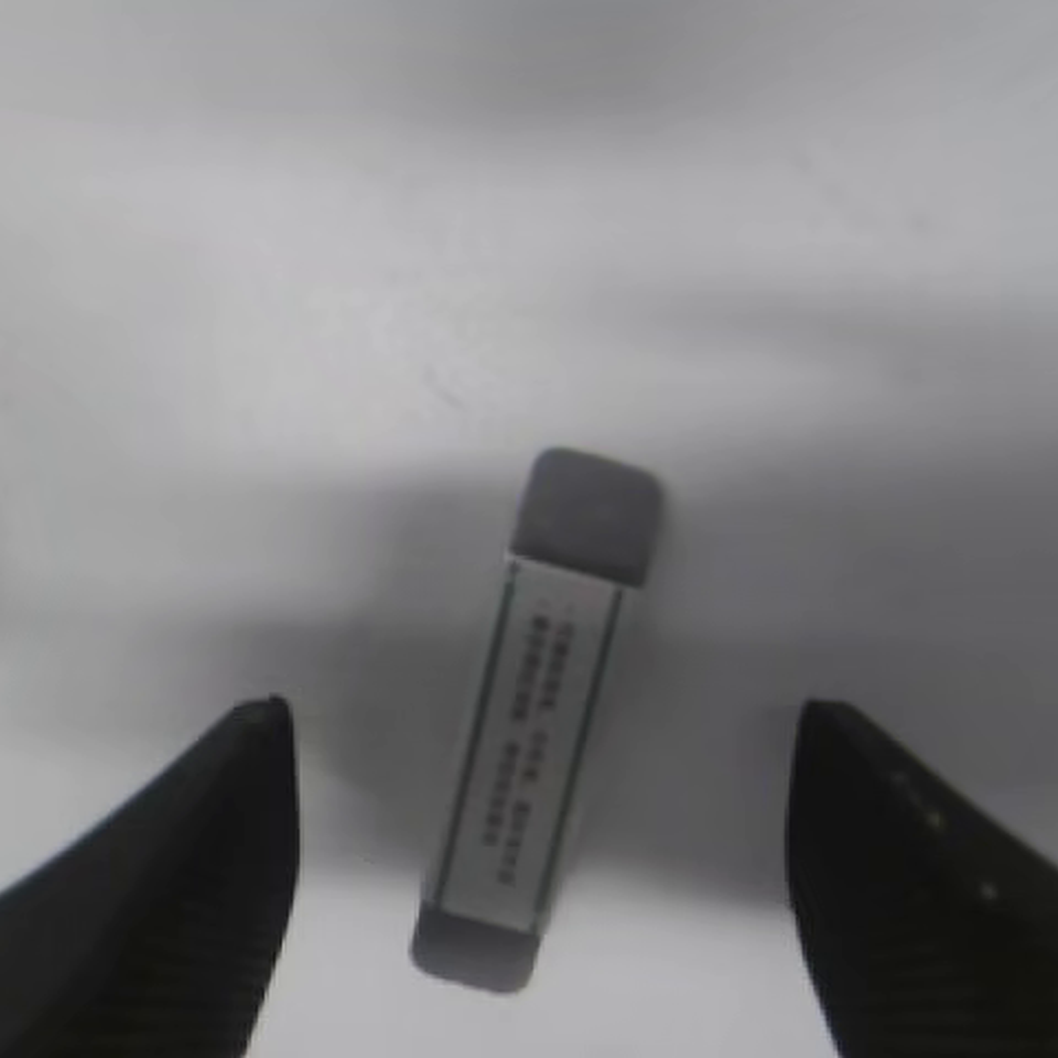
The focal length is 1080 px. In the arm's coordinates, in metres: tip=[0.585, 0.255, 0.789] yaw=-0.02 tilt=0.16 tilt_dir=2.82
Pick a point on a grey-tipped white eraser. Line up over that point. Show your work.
Grey-tipped white eraser: at (538, 739)
Where the gripper would land: (545, 787)
Gap right in the image: about 0.000 m
Gap up in the image: about 0.006 m
Image right, in the arm's axes = (cos(yaw), sin(yaw)) = (cos(-0.02), sin(-0.02)) = (1.000, -0.020)
Image up, in the arm's axes = (-sin(yaw), cos(yaw)) = (0.020, 1.000)
Move = gap right * image right + gap up * image up = 0.000 * (1.000, -0.020) + 0.006 * (0.020, 1.000) = (0.000, 0.006) m
Goal = tip + move = (0.585, 0.255) + (0.000, 0.006) = (0.585, 0.261) m
Length of the move = sqrt(0.000^2 + 0.006^2) = 0.006 m
Lined up already (within 0.02 m)? 0.006 < 0.02, so yes
